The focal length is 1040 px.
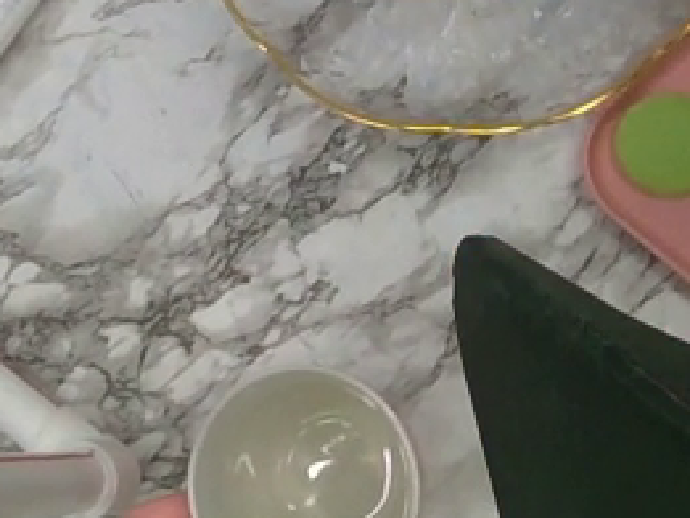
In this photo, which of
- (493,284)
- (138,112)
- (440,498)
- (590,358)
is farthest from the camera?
(138,112)

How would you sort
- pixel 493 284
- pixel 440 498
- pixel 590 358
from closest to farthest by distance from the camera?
pixel 590 358 → pixel 493 284 → pixel 440 498

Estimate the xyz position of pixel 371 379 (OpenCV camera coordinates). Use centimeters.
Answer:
(1.0, 5.3, 48.0)

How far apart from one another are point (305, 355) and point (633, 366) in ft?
1.273

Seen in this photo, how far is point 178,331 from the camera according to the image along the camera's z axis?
494 millimetres

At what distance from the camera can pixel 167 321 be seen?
0.495m

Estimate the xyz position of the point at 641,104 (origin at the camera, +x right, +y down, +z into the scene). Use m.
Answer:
(0.129, -0.069, 0.474)

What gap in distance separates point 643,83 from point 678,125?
0.083 ft

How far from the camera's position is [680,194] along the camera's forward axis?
1.542 feet

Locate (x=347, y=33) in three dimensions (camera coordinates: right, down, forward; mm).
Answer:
(1, -111, 505)

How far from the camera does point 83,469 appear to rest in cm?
41.6

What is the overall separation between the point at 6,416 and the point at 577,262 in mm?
265

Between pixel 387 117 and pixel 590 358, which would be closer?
pixel 590 358

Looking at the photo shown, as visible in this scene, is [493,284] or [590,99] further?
[590,99]

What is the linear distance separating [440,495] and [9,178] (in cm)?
25.7

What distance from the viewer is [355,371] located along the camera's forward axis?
482 mm

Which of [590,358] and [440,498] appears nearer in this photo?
[590,358]

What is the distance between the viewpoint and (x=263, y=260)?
494mm

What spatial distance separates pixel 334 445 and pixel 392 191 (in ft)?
0.387

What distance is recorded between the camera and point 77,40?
0.522 meters

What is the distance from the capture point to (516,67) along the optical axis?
49.3 cm

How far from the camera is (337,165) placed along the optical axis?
496mm
